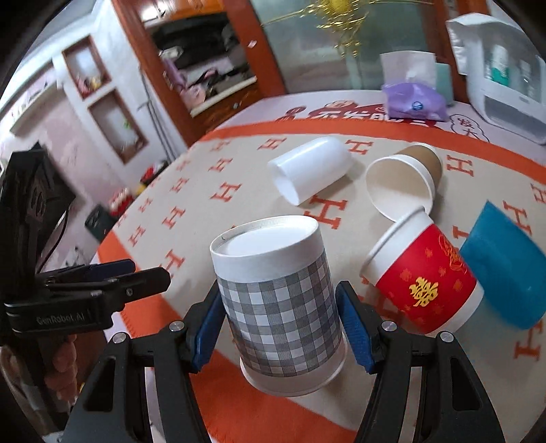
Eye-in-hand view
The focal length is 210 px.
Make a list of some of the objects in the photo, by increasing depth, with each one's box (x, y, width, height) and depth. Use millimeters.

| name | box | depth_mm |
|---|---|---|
| red paper cup | [361, 207, 123, 128] | 107 |
| white cup | [364, 143, 78, 78] | 168 |
| white cup | [268, 137, 85, 68] | 224 |
| purple tissue pack | [382, 82, 66, 39] | 307 |

